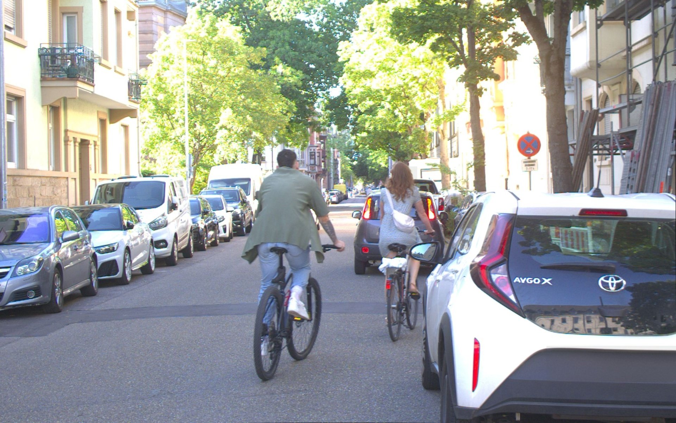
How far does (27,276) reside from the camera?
15.3m

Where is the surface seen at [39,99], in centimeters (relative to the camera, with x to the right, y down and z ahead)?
(-769, -277, 3134)

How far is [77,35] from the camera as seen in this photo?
3483 centimetres

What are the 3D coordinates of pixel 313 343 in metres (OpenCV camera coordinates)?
(-0.19, 1.20, 10.74)

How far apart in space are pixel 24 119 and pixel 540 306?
26138mm

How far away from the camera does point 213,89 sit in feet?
218

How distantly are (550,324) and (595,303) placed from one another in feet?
0.84

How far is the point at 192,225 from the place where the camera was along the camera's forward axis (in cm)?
2738

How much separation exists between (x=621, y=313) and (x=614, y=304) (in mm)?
61

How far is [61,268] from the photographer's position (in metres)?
15.7

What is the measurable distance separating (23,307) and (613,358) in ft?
35.0

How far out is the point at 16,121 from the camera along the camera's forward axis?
28435 mm

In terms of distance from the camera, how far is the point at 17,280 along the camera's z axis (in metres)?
15.2

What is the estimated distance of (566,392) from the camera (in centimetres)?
616

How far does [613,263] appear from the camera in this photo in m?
6.21

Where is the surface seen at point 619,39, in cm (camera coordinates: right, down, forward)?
(669, -392, 2846)

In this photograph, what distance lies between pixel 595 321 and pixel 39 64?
88.7 ft

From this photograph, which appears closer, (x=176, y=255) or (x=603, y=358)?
(x=603, y=358)

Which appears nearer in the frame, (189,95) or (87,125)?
(87,125)

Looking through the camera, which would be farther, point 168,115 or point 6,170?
point 168,115

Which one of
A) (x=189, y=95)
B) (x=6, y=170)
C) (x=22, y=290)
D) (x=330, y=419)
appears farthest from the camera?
(x=189, y=95)

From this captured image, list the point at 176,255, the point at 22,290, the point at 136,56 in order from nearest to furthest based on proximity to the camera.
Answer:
the point at 22,290 < the point at 176,255 < the point at 136,56

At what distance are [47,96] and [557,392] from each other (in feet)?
90.8
